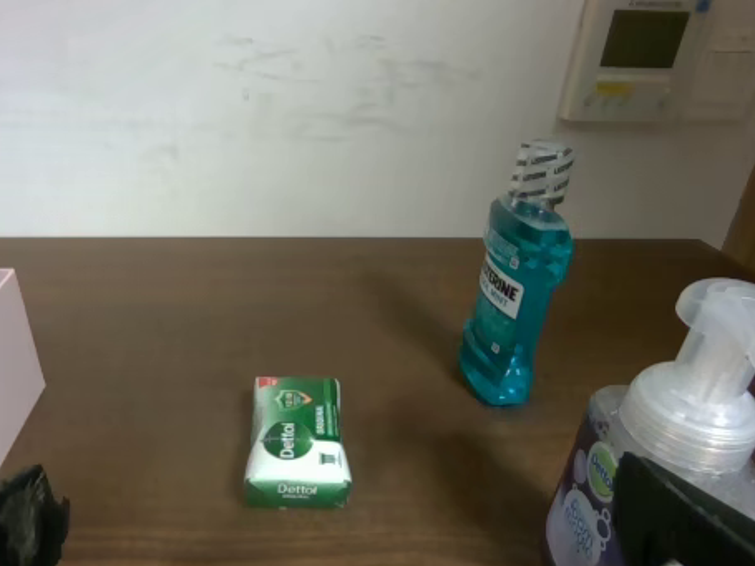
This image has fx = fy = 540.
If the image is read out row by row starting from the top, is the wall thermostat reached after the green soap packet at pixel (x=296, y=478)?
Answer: no
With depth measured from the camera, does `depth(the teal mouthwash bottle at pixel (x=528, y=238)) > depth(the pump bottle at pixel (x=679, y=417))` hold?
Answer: yes
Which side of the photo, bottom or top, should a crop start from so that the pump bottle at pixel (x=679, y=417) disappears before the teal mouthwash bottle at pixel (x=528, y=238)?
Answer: bottom
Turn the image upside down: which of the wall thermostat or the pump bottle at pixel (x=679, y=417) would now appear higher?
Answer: the pump bottle
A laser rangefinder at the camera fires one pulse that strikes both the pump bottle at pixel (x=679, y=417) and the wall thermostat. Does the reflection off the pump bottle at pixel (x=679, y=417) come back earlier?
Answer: yes
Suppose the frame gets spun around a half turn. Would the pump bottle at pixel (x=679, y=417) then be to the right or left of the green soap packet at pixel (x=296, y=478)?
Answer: left
